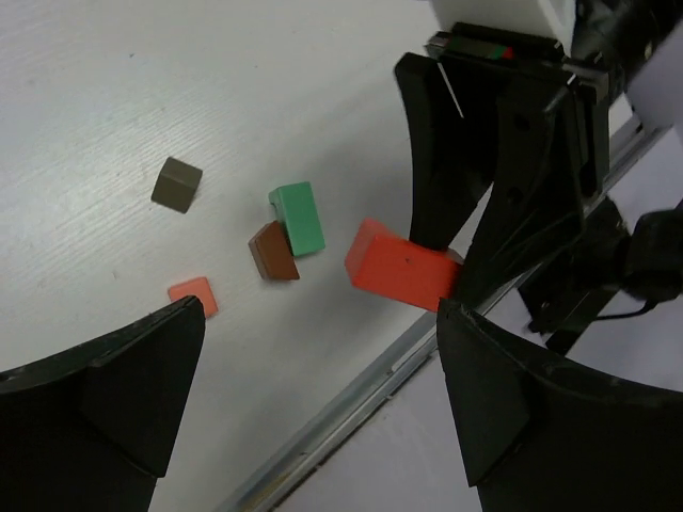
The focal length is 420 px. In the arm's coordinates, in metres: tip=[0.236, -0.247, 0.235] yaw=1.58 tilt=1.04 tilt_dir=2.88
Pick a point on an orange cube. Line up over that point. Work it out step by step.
Orange cube: pixel (197, 287)
Where the gripper would land: (220, 302)
Error right in the picture ≈ -0.022 m
Error up in the picture ≈ 0.011 m
Picture right, in the arm's axes = (cos(yaw), sin(yaw)) = (cos(1.58), sin(1.58)) = (-0.009, 1.000)
Picture up, in the arm's axes = (-sin(yaw), cos(yaw)) = (-1.000, -0.009)
Move = error right × picture right + error up × picture up = -0.022 × (-0.009, 1.000) + 0.011 × (-1.000, -0.009) = (-0.011, -0.022) m
New position = tip + move = (0.236, -0.247) + (-0.011, -0.022) = (0.225, -0.269) m
Length of the move = √((-0.011)² + (-0.022)²) = 0.025 m
Lined up to begin with (within 0.02 m)? 0.025 ≥ 0.02, so no
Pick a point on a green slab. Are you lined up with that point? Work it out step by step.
Green slab: pixel (292, 202)
Where the gripper would land: (220, 302)
Error right in the picture ≈ 0.052 m
Error up in the picture ≈ 0.084 m
Picture right, in the arm's axes = (cos(yaw), sin(yaw)) = (cos(1.58), sin(1.58)) = (-0.009, 1.000)
Picture up, in the arm's axes = (-sin(yaw), cos(yaw)) = (-1.000, -0.009)
Move = error right × picture right + error up × picture up = 0.052 × (-0.009, 1.000) + 0.084 × (-1.000, -0.009) = (-0.084, 0.051) m
New position = tip + move = (0.236, -0.247) + (-0.084, 0.051) = (0.152, -0.196) m
Length of the move = √((-0.084)² + 0.051²) = 0.098 m
Lined up (within 0.02 m)? 0.098 ≥ 0.02, so no
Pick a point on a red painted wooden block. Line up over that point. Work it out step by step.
Red painted wooden block: pixel (390, 267)
Where the gripper would land: (220, 302)
Error right in the picture ≈ 0.053 m
Error up in the picture ≈ 0.019 m
Picture right, in the arm's axes = (cos(yaw), sin(yaw)) = (cos(1.58), sin(1.58)) = (-0.009, 1.000)
Picture up, in the arm's axes = (-sin(yaw), cos(yaw)) = (-1.000, -0.009)
Move = error right × picture right + error up × picture up = 0.053 × (-0.009, 1.000) + 0.019 × (-1.000, -0.009) = (-0.019, 0.053) m
New position = tip + move = (0.236, -0.247) + (-0.019, 0.053) = (0.217, -0.194) m
Length of the move = √((-0.019)² + 0.053²) = 0.056 m
Lined up to begin with (within 0.02 m)? 0.056 ≥ 0.02, so no
